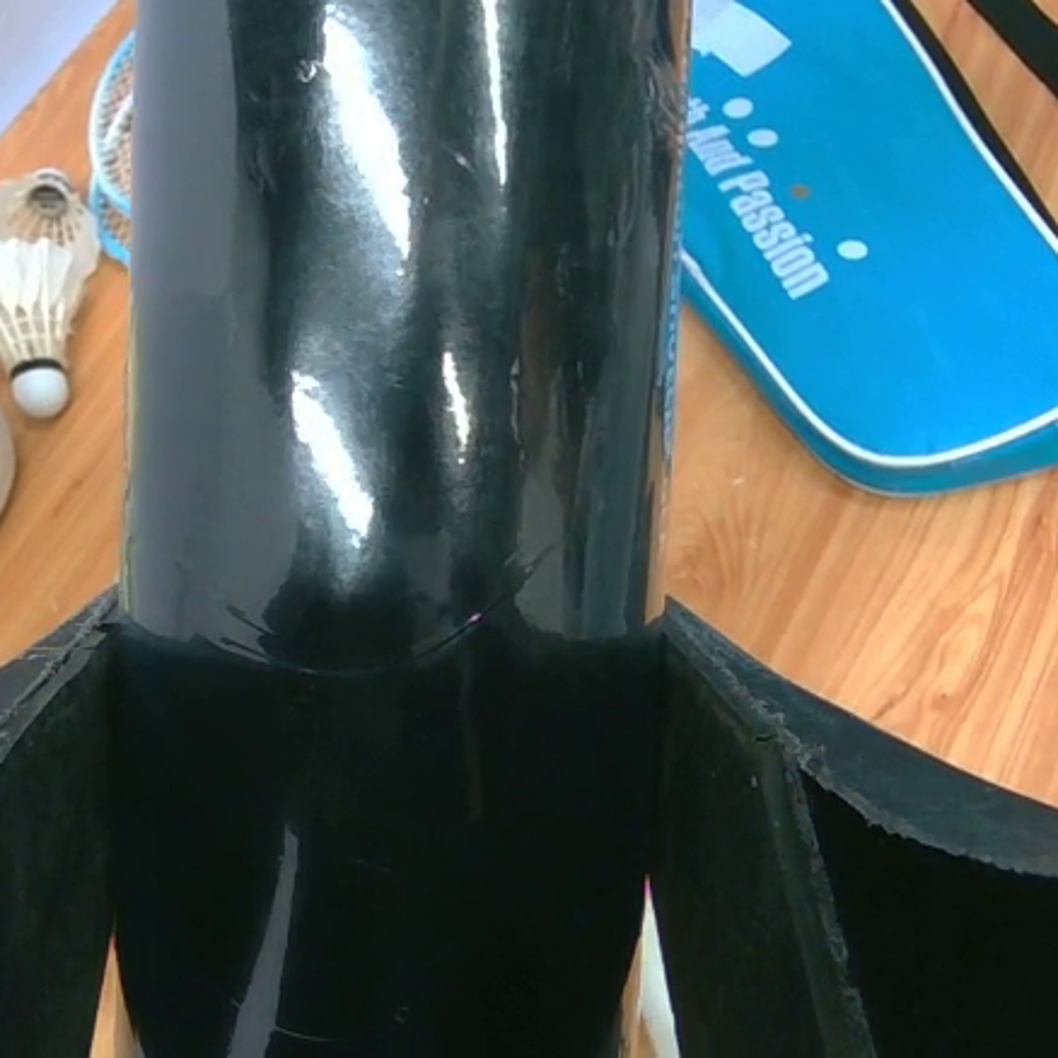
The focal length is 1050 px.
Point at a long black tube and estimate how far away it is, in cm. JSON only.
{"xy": [414, 54], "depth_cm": 9.4}
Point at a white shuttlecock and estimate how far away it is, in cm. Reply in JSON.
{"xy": [30, 266], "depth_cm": 51.7}
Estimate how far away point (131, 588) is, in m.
0.115
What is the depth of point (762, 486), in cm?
37.3
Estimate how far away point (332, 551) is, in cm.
10.0
